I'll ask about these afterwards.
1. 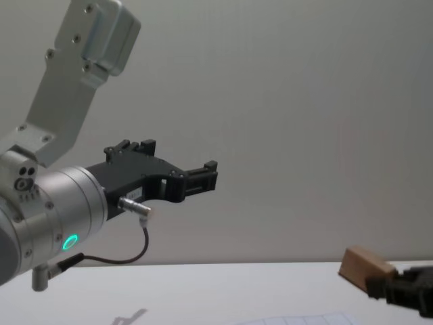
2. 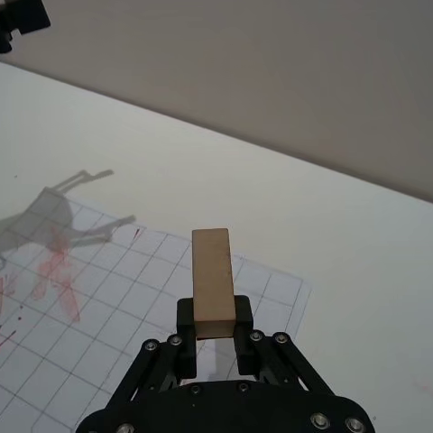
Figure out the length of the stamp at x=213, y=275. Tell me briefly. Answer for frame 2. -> Roughly 5.0 cm.
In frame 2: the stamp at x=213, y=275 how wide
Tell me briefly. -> Around 1.8 cm across.
